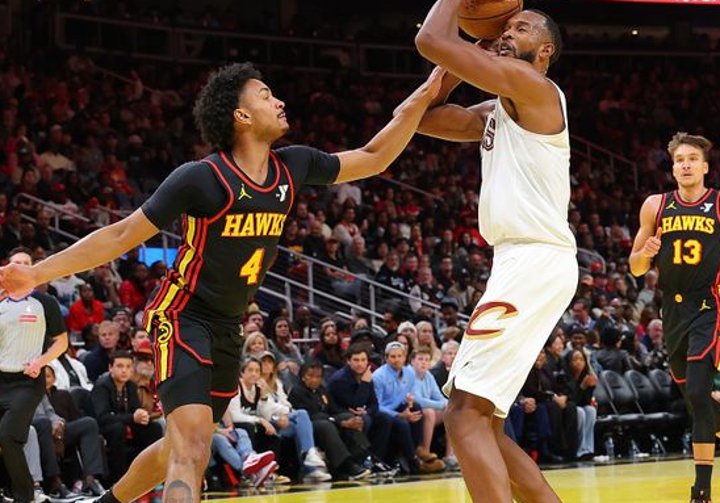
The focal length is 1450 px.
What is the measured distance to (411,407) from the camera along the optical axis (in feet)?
48.8

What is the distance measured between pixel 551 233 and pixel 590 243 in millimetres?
19611

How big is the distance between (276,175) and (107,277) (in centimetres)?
1098

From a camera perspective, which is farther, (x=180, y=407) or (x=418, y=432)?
(x=418, y=432)

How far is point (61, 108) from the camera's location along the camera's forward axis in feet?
69.5

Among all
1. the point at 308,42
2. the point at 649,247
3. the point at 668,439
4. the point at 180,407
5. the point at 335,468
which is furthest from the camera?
the point at 308,42

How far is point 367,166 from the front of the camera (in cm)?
601

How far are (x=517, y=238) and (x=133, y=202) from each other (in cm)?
1501

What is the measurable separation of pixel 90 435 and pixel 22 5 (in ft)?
47.5

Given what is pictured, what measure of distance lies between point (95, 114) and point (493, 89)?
16.8 meters

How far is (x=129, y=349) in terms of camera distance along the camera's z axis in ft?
45.5

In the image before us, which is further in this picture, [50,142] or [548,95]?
[50,142]

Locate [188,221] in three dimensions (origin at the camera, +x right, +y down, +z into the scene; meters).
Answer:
(-0.66, -0.12, 5.59)

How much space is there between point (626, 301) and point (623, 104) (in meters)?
9.86

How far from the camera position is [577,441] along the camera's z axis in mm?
16237

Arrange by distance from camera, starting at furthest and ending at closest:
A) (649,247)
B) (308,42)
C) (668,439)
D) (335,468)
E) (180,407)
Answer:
(308,42) > (668,439) > (335,468) > (649,247) > (180,407)

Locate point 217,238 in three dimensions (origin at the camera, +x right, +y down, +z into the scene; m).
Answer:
(-0.54, -0.05, 5.54)

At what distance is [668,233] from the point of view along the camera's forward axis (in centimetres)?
934

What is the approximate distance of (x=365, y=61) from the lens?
2976cm

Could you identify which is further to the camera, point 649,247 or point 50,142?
point 50,142

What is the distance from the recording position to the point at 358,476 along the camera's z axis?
46.3 ft

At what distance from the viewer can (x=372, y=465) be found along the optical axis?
14626 millimetres

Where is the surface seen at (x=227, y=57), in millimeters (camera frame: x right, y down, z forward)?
(-2424, -3568, 26752)
